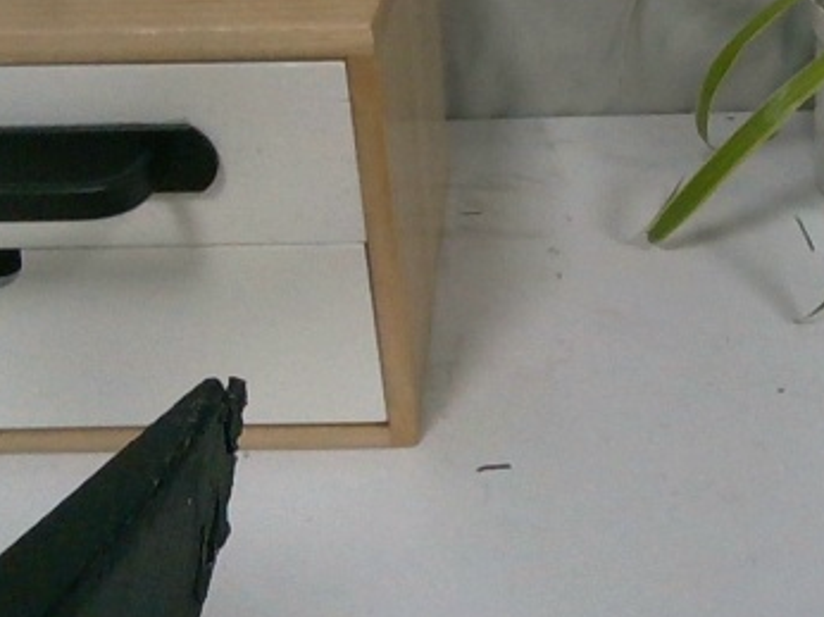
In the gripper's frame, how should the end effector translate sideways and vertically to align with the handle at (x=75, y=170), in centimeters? It's 16.1 centimeters to the left and 9.5 centimeters down.
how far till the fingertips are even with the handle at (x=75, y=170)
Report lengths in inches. Roughly 8.3 inches.
